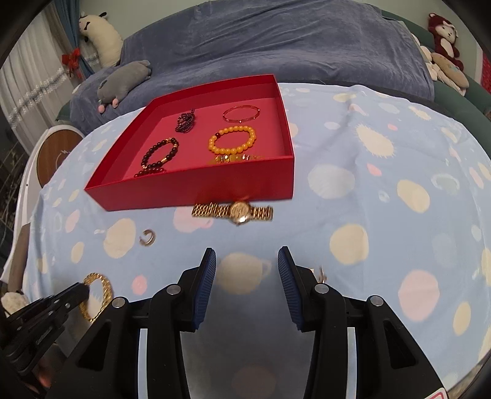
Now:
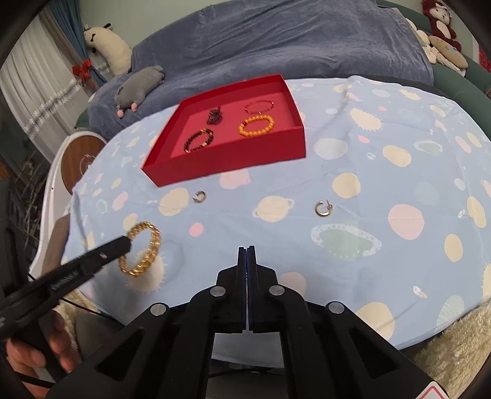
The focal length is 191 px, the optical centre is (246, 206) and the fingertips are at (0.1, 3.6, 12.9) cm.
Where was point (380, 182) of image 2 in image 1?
[393, 237]
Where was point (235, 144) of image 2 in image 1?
[198, 171]
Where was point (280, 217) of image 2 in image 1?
[249, 288]
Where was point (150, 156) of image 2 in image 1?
[96, 173]
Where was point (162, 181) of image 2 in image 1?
[110, 206]
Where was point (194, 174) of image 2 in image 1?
[148, 202]
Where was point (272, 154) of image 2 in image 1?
[248, 188]
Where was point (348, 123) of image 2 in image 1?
[354, 145]
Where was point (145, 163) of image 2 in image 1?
[89, 183]
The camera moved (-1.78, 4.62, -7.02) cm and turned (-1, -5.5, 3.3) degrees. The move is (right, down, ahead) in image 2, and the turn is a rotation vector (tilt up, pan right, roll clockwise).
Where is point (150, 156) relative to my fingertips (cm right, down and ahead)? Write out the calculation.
Same point in image 1: (96, 173)
Lens distortion: too large to triangulate
Depth by eye: about 28.0 cm
Right of the camera: about -16.0 cm
Down from the camera: about -8.3 cm
From the fingertips = (right, down, depth) - fingertips = (-16.0, -8.3, 28.0) - (0.1, 3.6, 12.9) = (-16.1, -11.9, 15.1) cm
Would the fingertips close on that exact spot? no
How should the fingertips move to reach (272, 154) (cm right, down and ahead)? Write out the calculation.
Same point in image 1: (248, 188)
Lens distortion: small
With the camera's turn undone = (248, 188) rotated by (1, 5.5, -3.3) degrees = (265, 184)
Shift in y = 184 - 154 = 30 px
Pixels from centre = 184 - 206 = -22 px
Depth = (focal length * move down - pixels from centre * move ahead) / shift = (191 * 4.62 - (-22) * (-7.02)) / 30 = (882.42 - 154.44) / 30 = 727.98 / 30 = 24.3 cm
Right of the camera: about 3.5 cm
Down from the camera: about -6.9 cm
From the fingertips = (right, down, depth) - fingertips = (3.5, -6.9, 24.3) - (0.1, 3.6, 12.9) = (3.4, -10.5, 11.4) cm
Would the fingertips close on that exact spot? no
